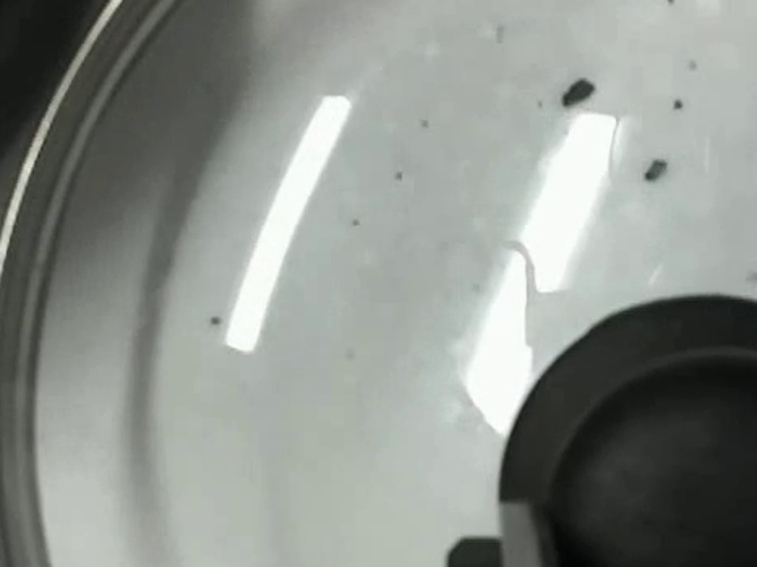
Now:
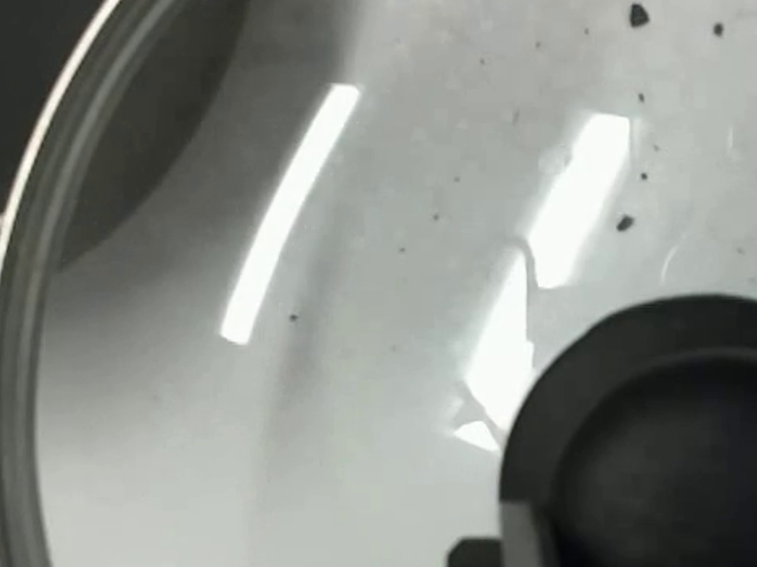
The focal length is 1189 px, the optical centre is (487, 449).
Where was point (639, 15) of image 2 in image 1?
out of view
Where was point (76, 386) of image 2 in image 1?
out of view
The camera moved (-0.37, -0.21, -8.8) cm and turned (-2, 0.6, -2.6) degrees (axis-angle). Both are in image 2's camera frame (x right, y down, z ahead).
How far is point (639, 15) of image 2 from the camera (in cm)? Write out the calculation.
In image 1: out of view, so can't triangulate
Depth: about 31.6 cm
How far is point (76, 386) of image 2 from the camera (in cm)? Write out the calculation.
In image 1: out of view, so can't triangulate
Depth: about 35.8 cm
